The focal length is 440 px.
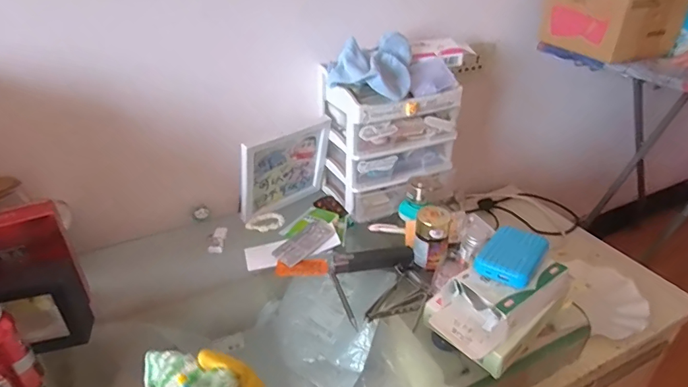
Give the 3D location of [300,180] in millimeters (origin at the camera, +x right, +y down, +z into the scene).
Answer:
(-82, -26, 833)

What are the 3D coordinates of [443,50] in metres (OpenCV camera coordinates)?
(0.171, -0.246, 0.756)

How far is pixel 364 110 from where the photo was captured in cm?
67.4

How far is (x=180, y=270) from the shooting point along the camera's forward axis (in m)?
0.832

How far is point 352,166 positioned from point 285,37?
1.020 ft

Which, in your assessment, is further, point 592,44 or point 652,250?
point 652,250

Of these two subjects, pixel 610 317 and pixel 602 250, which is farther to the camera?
pixel 602 250

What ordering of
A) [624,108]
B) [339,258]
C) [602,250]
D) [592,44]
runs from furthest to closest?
[624,108] → [602,250] → [592,44] → [339,258]

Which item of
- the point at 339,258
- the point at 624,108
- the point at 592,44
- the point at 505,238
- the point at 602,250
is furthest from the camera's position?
the point at 624,108

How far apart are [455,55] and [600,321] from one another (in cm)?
56.0

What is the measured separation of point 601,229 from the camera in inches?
64.54

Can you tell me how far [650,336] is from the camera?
0.739 metres

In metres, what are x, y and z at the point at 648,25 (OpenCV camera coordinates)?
(0.512, -0.282, 0.738)

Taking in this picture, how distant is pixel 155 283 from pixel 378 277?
16.35 inches

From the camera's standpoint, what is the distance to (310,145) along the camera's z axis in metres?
0.786

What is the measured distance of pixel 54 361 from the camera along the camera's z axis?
2.428 ft

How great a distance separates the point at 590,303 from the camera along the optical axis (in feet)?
2.722

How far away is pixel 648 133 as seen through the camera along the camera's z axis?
45.87 inches

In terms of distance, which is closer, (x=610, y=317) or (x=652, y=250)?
(x=610, y=317)

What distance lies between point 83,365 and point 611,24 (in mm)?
1072

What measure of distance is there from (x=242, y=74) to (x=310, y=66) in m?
0.152

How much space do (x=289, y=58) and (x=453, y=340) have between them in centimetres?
61.6

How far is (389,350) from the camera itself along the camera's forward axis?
0.788 m
